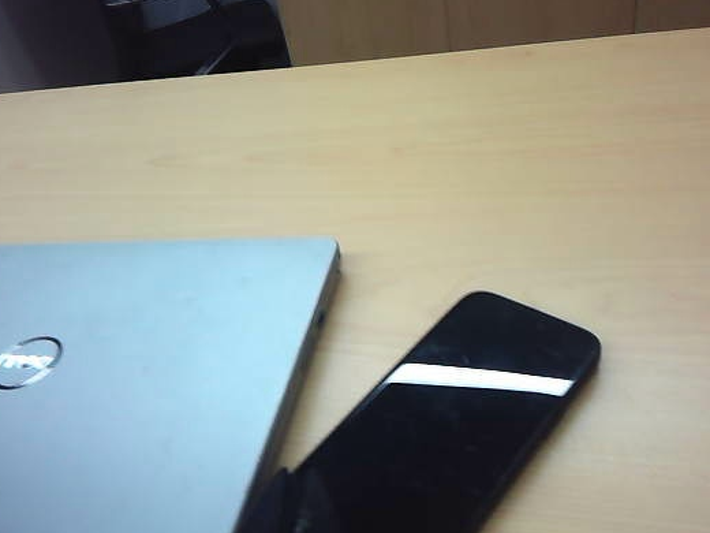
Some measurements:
Q: What's the length of the vector from the spot at pixel 493,521 to the black chair at pixel 175,11? I need it in cm.
A: Approx. 248.8 cm
Q: Of the two, the black chair at pixel 175,11 and the spot at pixel 372,271, which is closest to the camera?
A: The spot at pixel 372,271
Q: In this picture, how far from the camera is the spot at pixel 477,213? I need it in cm.
A: Approx. 43.2 cm
Q: What's the camera's distance to the spot at pixel 587,507? I need it in cm.
A: Approx. 25.7 cm
Q: What is the depth value of the spot at pixel 269,406? I need it in cm.
A: Approx. 30.2 cm
Q: For the log: distance between the spot at pixel 477,213 and the spot at pixel 269,406? I need it in cm.
A: Approx. 20.9 cm
Q: Less than 72 cm from the camera: is that where the spot at pixel 471,197 is? (yes/no)
A: Yes
Q: Find how much deeper the spot at pixel 372,23 is than the spot at pixel 493,521 in this image. I need it in cm.
A: Approx. 159.6 cm
